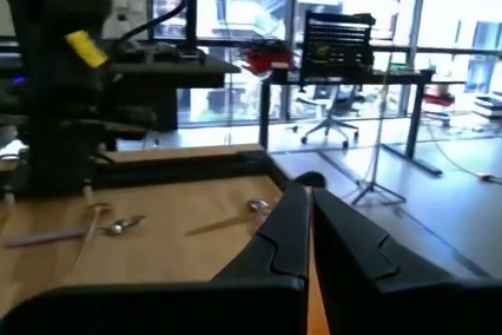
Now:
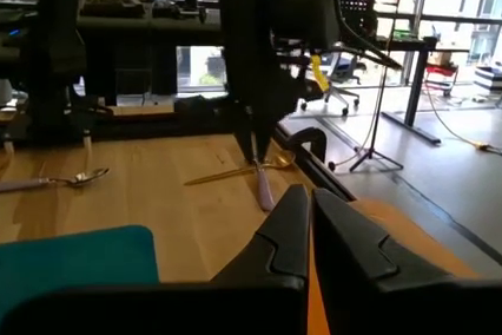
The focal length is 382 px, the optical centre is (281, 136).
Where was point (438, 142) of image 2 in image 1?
[440, 173]
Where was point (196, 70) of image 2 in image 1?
[196, 105]
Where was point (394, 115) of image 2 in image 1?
[394, 146]
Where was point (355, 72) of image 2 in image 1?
[354, 105]
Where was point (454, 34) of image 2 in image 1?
[451, 65]
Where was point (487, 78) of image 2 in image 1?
[485, 107]
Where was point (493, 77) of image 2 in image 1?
[491, 106]
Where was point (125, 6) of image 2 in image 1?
[127, 51]
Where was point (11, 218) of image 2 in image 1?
[9, 277]
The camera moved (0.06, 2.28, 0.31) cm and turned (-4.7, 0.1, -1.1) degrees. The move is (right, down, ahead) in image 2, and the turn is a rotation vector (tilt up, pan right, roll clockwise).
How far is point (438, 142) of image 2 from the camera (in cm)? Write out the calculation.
Match in image 1: (440, 173)
Lens distortion: small
Corrected for the turn = (440, 173) rotated by (4.7, -0.1, 1.1) degrees = (438, 145)
Disparity in y = 145 - 142 = 3 px, too small to triangulate
Depth: about 314.7 cm
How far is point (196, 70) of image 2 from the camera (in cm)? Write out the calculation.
Match in image 1: (196, 105)
Lens distortion: small
Corrected for the turn = (196, 105) rotated by (4.7, -0.1, 1.1) degrees = (195, 71)
Disparity in x = 195 - 196 = -1 px, too small to triangulate
Depth: about 349.1 cm
